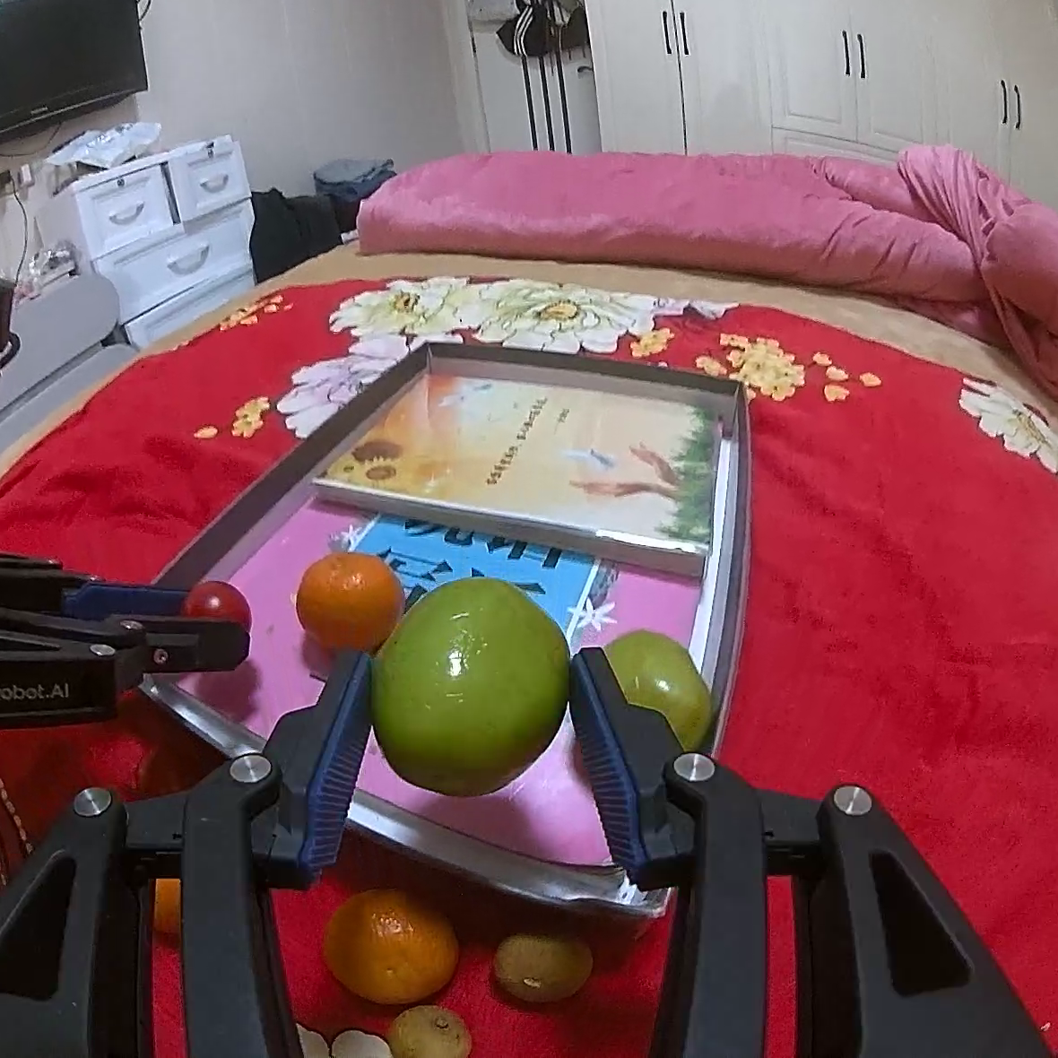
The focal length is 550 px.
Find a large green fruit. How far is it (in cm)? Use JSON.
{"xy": [472, 671], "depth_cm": 10.8}
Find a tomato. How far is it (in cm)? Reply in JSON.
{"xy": [213, 598], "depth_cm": 18.6}
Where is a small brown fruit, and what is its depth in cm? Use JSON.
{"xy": [537, 970], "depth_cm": 10.7}
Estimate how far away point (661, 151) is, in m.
2.001
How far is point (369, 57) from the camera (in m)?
1.948
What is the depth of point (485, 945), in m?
0.127
